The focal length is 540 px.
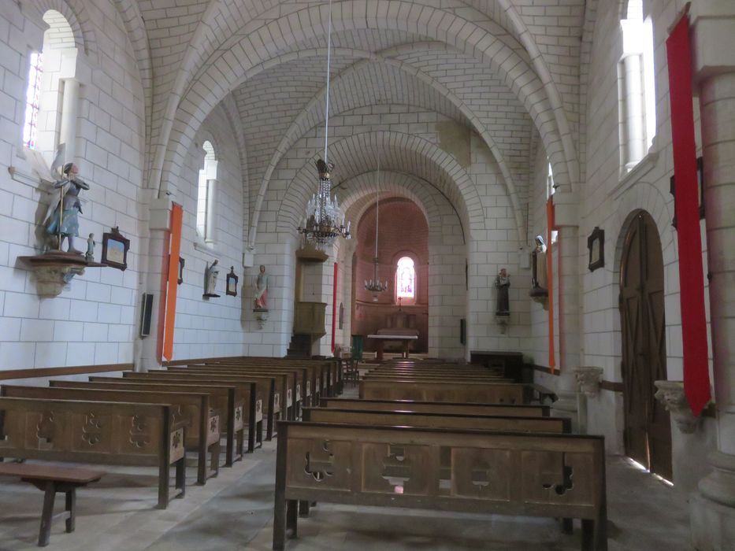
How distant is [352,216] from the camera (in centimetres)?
2108

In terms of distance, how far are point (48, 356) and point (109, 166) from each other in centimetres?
304

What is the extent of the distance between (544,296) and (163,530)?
8571mm

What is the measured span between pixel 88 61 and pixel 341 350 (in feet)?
43.7

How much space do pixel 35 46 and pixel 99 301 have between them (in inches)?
138

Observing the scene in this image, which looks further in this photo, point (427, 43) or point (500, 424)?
point (427, 43)

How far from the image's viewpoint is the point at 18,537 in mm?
3375

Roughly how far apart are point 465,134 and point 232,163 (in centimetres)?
590

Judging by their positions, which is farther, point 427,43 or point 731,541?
point 427,43

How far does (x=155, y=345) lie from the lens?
29.6ft

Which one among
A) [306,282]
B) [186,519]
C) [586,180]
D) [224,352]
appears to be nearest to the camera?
[186,519]

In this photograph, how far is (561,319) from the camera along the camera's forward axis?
8.36 meters

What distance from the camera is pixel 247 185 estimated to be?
45.3 ft

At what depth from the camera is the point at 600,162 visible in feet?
24.6

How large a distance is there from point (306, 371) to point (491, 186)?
7.53 m

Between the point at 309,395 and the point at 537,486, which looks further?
the point at 309,395

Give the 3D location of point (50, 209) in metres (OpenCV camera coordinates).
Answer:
(-3.94, -0.82, 6.67)

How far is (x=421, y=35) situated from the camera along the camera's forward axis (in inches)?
419

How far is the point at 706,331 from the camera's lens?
386cm

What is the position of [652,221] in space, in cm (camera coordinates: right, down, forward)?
(305, -58, 576)

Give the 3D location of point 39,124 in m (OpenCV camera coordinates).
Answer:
(-4.53, -2.08, 7.43)

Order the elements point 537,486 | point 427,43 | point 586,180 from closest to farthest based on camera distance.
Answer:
point 537,486, point 586,180, point 427,43

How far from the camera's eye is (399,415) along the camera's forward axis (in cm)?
402
